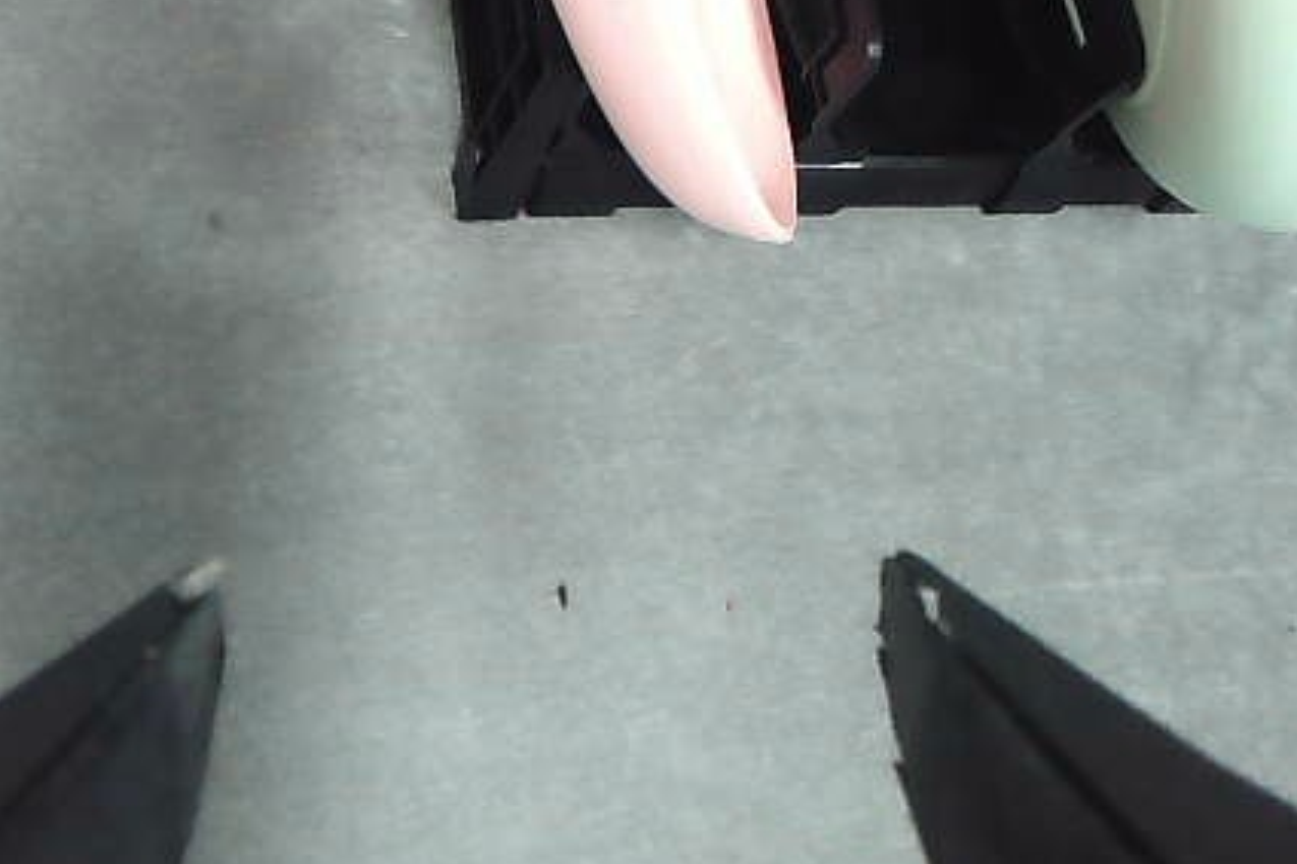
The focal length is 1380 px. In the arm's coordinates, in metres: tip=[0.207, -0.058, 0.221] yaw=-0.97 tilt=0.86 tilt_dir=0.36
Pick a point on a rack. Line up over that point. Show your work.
Rack: pixel (926, 117)
Going straight down, the gripper lands at: (307, 818)
Error right in the image: about 0.157 m
Error up in the image: about 0.186 m
Image right, in the arm's axes = (cos(yaw), sin(yaw)) = (cos(-0.97), sin(-0.97)) = (0.565, -0.825)
Image up, in the arm's axes = (-sin(yaw), cos(yaw)) = (0.825, 0.565)
Move = error right * image right + error up * image up = 0.157 * (0.565, -0.825) + 0.186 * (0.825, 0.565) = (0.242, -0.024) m
Goal = tip + move = (0.207, -0.058) + (0.242, -0.024) = (0.449, -0.082) m
Length of the move = sqrt(0.242^2 + (-0.024)^2) = 0.243 m
Lined up to begin with (within 0.02 m)? 0.243 >= 0.02, so no
